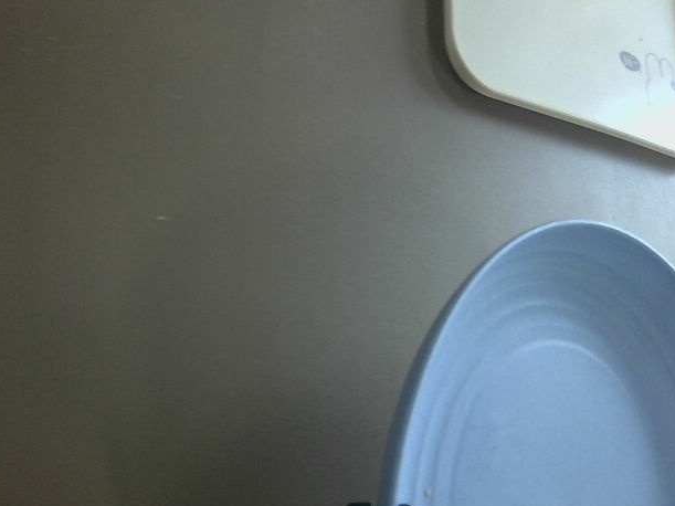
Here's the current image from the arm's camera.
Taking the point at (381, 43) as the reference, how far behind it is the point at (611, 60) in depth in inches?
4.3
Taking the point at (262, 352) as the reference, how far behind it is the point at (571, 67) in depth in inches?
5.9
Taking the point at (199, 387) as the reference, how far behind it is the point at (335, 312) in depth in inches?
1.4
Where along the depth axis is the point at (59, 114), counting from the camera in inches?
8.0
Say how far the point at (59, 114) is from the point at (199, 387). Use inches.
4.8
